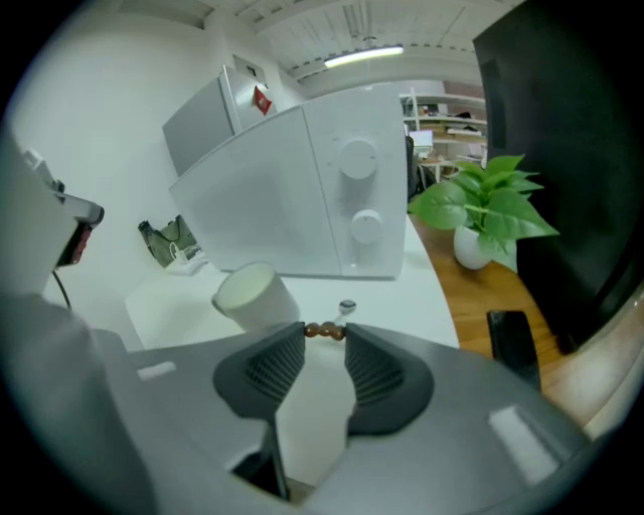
Out of the cup @ 252,293 and the spot at 390,360, which is closer in?
Answer: The spot at 390,360
For this image, determine the depth of the spot at 281,133. A rough figure will do.
Answer: 6 inches
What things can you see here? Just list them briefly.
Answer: Microwave-like appliance, mug, spoon, brown beads, potted plant, black phone-like object, shelves, ceiling light
I want to know how far the spot at 436,311 is from the camera. A rough figure will do.
Answer: 7 inches
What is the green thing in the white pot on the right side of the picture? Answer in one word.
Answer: Plant
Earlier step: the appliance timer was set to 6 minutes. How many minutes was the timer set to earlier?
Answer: The timer was set to 6 minutes.
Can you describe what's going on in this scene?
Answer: A gripper with dark ridged fingers is reaching over a white table, with some small brown beads visible between its fingertips. A white appliance with two knobs stands on the table, with a white mug and a spoon in front of it. To the right, a green plant in a white pot and a black phone-like object sit on a wooden surface, and shelves are visible in the background.
